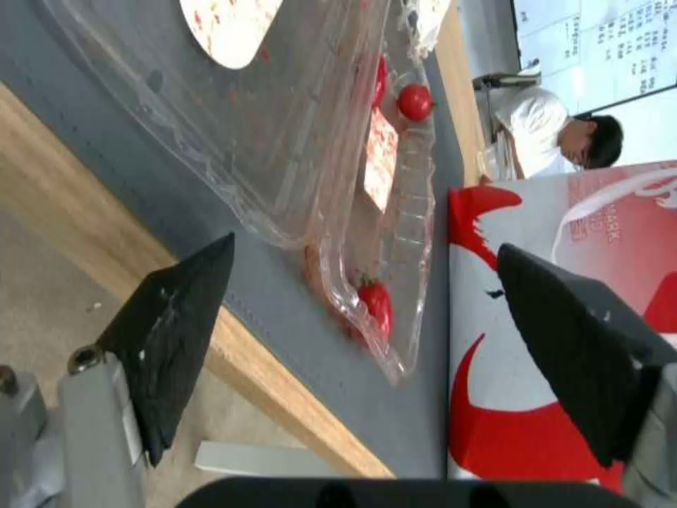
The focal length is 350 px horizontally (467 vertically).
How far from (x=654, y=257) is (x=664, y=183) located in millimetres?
52

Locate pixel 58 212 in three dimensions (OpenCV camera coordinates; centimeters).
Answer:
(-7.4, -0.9, 8.9)

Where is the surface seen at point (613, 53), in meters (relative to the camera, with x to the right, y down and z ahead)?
(2.070, -1.137, 2.543)

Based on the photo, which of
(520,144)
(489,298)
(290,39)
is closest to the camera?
(290,39)

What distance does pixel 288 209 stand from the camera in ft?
0.532

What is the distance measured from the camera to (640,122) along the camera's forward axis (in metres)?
2.624

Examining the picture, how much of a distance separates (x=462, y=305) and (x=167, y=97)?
31.8 centimetres

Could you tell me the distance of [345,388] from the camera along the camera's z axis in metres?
0.187

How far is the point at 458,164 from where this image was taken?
51.8cm

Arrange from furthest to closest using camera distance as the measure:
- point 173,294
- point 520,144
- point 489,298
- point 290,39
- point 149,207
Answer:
1. point 520,144
2. point 489,298
3. point 290,39
4. point 149,207
5. point 173,294

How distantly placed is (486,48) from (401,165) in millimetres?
3273

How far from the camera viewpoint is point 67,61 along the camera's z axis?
9.0 cm

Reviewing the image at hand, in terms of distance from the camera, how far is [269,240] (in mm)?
149

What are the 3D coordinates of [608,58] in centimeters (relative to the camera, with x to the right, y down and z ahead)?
(205.7, -112.3, 257.2)

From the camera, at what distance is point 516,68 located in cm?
299.9

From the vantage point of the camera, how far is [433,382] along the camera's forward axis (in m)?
0.308

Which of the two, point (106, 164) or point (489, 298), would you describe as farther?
point (489, 298)

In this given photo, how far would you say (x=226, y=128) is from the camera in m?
0.134

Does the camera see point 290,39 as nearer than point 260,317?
No

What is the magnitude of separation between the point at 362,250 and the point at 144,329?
13.9 centimetres

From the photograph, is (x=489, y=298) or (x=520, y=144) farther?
(x=520, y=144)

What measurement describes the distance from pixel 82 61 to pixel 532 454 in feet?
1.089

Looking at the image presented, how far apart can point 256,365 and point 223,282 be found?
0.122 feet
